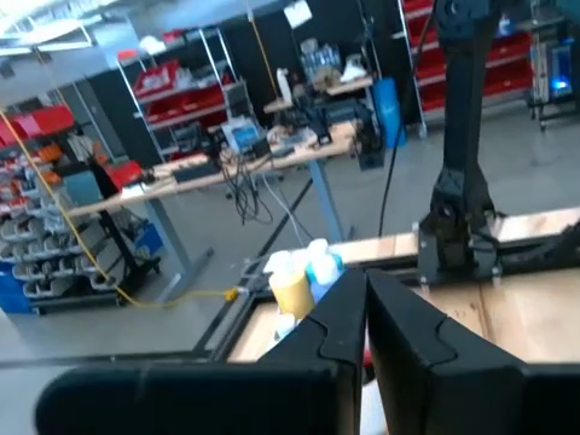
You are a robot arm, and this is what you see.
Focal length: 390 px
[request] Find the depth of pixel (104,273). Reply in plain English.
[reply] Pixel (104,273) lies at roughly 104.0 in from the camera.
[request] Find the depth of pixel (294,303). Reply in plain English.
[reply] Pixel (294,303) lies at roughly 19.2 in from the camera.
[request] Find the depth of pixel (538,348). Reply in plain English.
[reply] Pixel (538,348) lies at roughly 17.1 in from the camera.
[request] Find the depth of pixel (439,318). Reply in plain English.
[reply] Pixel (439,318) lies at roughly 2.8 in from the camera.
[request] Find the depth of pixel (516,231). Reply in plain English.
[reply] Pixel (516,231) lies at roughly 25.5 in from the camera.
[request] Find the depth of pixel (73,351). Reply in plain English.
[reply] Pixel (73,351) lies at roughly 100.4 in from the camera.
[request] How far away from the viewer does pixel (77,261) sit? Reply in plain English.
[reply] The range from the camera to pixel (77,261) is 110.6 in.
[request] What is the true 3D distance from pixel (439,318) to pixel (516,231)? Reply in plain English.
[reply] A straight line from pixel (439,318) to pixel (516,231) would be 27.0 in long.
